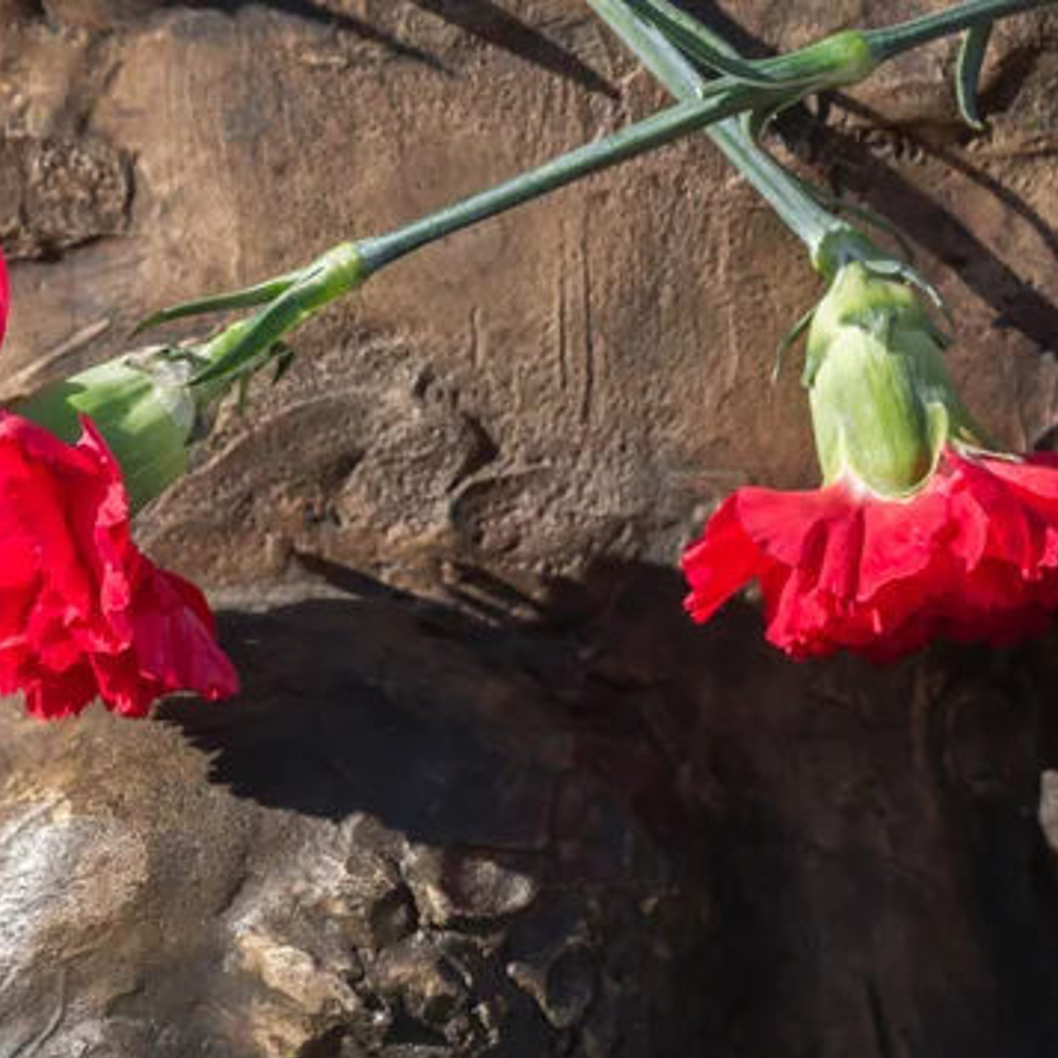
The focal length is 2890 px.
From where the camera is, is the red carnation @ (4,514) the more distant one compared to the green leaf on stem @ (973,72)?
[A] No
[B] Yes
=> [A]
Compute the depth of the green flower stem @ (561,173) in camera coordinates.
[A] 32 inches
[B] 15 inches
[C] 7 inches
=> [B]
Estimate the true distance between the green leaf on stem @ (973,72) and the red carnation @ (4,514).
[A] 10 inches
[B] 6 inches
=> [B]
